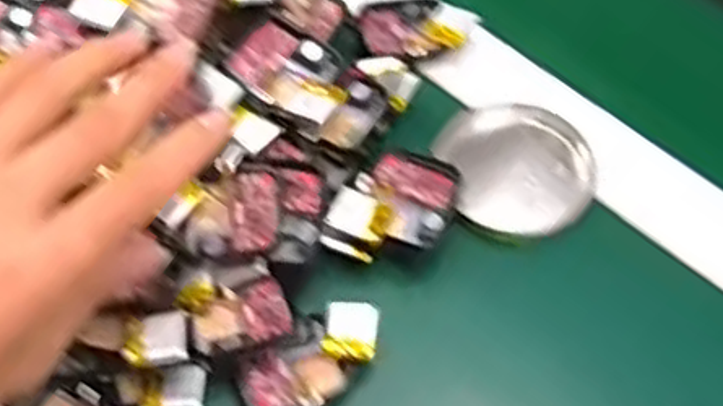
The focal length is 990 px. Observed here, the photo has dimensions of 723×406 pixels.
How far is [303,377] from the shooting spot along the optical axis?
1.216 feet

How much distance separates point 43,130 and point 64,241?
1.70 inches

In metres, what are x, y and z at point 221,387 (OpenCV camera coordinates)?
(-0.052, 0.069, 0.367)

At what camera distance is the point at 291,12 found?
44.6 centimetres

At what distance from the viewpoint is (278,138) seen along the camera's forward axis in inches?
16.12

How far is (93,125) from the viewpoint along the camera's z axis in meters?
0.317

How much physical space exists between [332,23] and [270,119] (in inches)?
2.39

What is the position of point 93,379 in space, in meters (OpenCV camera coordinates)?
(-0.100, 0.066, 0.366)

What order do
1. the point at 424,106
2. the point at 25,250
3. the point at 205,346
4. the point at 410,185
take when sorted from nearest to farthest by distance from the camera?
1. the point at 25,250
2. the point at 205,346
3. the point at 410,185
4. the point at 424,106

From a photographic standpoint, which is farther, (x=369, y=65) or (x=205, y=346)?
(x=369, y=65)

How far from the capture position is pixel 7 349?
11.32 inches

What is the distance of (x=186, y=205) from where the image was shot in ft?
1.232

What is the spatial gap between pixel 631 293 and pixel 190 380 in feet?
0.574

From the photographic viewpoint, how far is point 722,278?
401 mm

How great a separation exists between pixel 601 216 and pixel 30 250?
9.24 inches

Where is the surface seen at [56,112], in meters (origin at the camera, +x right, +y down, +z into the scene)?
(-0.098, -0.029, 0.315)

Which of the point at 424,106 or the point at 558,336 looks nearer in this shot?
the point at 558,336

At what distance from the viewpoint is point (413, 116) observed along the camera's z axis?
17.23 inches

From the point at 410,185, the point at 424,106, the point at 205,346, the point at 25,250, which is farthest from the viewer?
the point at 424,106

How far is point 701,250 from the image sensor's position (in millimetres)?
407

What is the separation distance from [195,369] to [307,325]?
4.7 cm

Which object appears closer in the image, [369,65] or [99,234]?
[99,234]

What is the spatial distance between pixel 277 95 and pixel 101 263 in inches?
4.95
